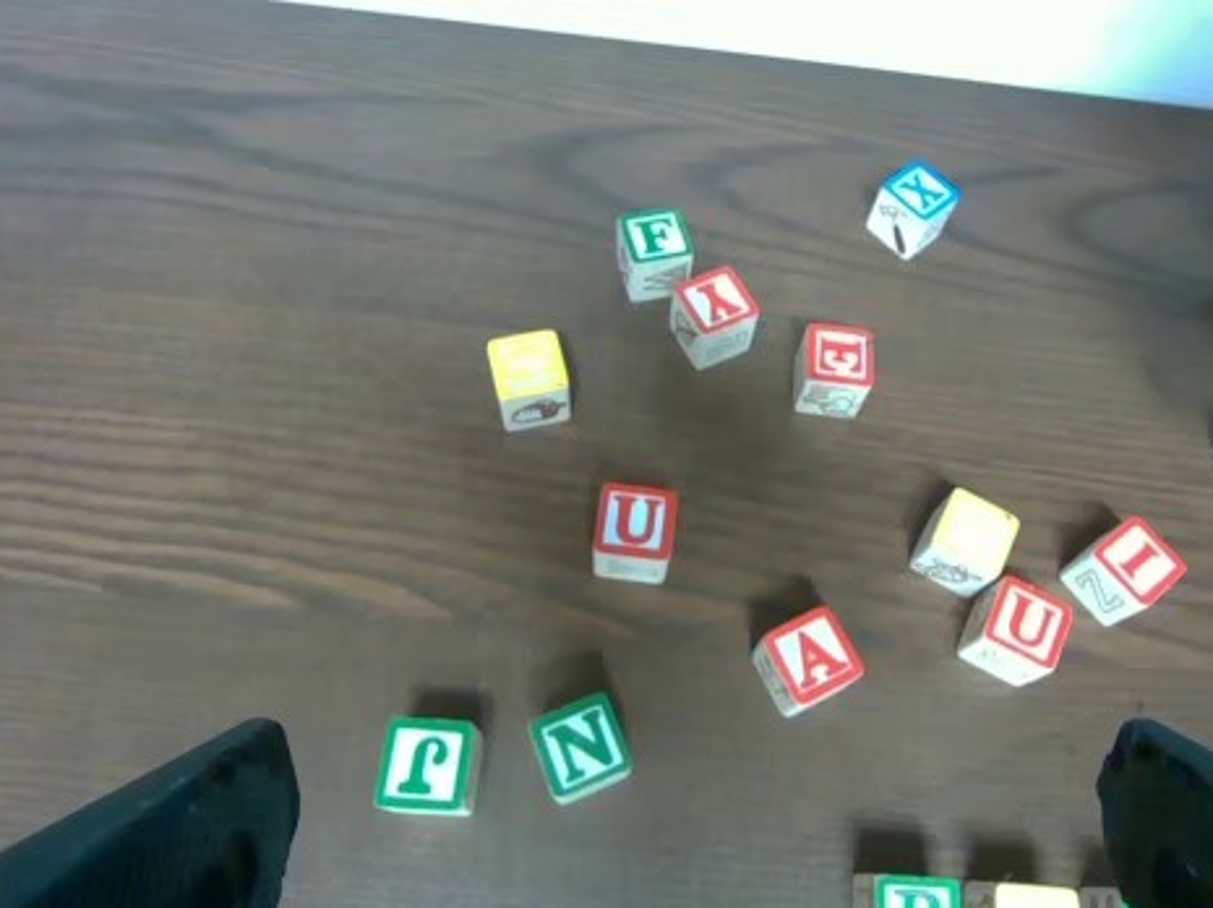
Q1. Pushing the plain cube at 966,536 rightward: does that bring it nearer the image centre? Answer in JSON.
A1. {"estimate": "no"}

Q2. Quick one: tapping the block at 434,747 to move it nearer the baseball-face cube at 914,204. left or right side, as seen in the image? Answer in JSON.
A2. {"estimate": "left"}

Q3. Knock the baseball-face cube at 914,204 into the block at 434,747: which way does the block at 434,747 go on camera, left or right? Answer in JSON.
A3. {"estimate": "left"}

